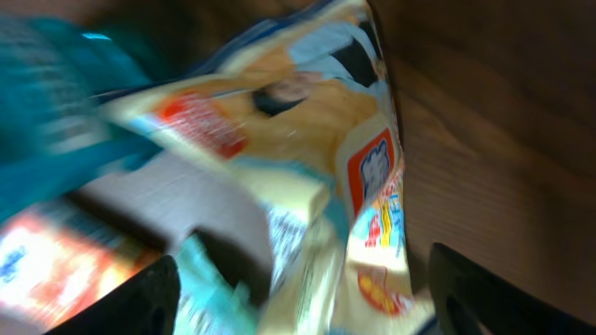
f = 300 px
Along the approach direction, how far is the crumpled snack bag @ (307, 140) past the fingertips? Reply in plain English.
Measured along the approach axis, the fingertips are short of the crumpled snack bag @ (307, 140) by 25 millimeters.
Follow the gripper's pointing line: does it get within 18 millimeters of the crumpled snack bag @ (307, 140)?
no
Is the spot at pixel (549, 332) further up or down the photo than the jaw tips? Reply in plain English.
The spot at pixel (549, 332) is further down in the photo.
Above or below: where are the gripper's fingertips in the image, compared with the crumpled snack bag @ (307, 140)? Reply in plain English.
In the image, the gripper's fingertips are below the crumpled snack bag @ (307, 140).
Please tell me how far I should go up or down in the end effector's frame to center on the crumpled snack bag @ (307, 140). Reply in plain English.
For the arm to point straight at the crumpled snack bag @ (307, 140), its up/down shift in the tool frame is 37 millimeters up.
